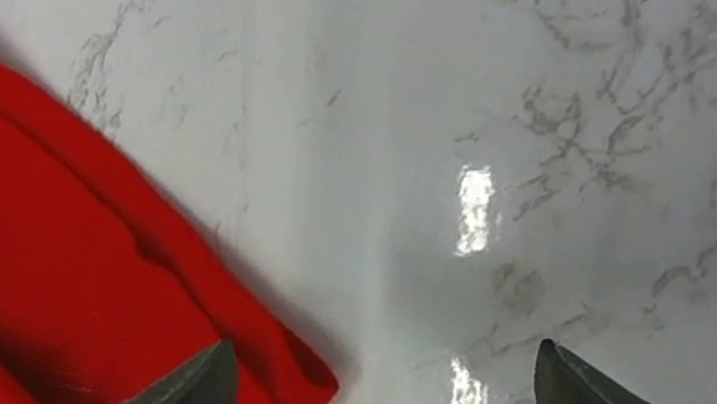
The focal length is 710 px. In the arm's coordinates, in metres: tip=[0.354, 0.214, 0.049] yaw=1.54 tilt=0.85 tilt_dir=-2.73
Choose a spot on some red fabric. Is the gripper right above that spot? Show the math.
Red fabric: pixel (11, 281)
Where the gripper would land: (444, 332)
Offset right in the image ≈ -0.150 m
Offset up in the image ≈ 0.005 m
Image right, in the arm's axes = (cos(yaw), sin(yaw)) = (cos(1.54), sin(1.54)) = (0.031, 1.000)
Image up, in the arm's axes = (-sin(yaw), cos(yaw)) = (-1.000, 0.031)
Move = offset right * image right + offset up * image up = -0.150 * (0.031, 1.000) + 0.005 * (-1.000, 0.031) = (-0.010, -0.150) m
New position = tip + move = (0.354, 0.214) + (-0.010, -0.150) = (0.344, 0.064) m
Distance to move = sqrt((-0.010)^2 + (-0.150)^2) = 0.150 m
Lined up (within 0.02 m)? 0.150 >= 0.02, so no
